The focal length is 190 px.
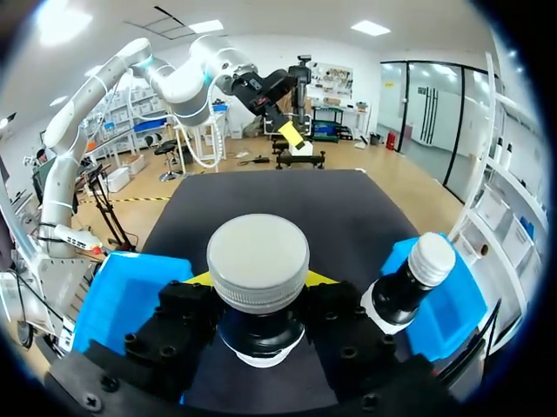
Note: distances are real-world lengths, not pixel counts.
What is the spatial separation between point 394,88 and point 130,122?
20.545 ft

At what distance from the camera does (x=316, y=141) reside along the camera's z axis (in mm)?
3638

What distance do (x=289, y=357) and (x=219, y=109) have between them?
10.392 feet

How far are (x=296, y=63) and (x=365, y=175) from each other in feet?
13.140

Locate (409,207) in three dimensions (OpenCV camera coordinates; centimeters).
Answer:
(170.9, 4.7, 175.2)

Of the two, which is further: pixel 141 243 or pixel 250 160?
pixel 250 160

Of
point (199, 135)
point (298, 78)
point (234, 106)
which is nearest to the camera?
point (298, 78)

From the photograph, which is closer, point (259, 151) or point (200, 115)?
point (200, 115)

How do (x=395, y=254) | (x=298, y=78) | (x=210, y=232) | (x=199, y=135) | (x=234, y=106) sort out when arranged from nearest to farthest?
(x=395, y=254) < (x=210, y=232) < (x=298, y=78) < (x=199, y=135) < (x=234, y=106)

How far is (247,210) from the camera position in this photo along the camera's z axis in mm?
454

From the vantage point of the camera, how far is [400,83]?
271.2cm

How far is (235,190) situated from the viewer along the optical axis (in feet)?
1.748

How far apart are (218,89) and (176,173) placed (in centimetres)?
228.6

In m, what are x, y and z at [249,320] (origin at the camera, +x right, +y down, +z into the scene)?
(-0.009, 0.057, 0.076)

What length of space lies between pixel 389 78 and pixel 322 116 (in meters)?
2.213

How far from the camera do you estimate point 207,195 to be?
1.667 ft

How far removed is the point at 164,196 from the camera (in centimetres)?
187.0

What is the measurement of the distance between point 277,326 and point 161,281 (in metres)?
0.268

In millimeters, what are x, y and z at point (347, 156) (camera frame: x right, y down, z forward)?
(1389, -818, 2948)

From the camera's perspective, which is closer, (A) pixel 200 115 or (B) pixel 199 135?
(A) pixel 200 115

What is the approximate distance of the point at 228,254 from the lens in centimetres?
7.1

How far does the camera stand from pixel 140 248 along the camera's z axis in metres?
1.223

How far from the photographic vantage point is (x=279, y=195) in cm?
50.9
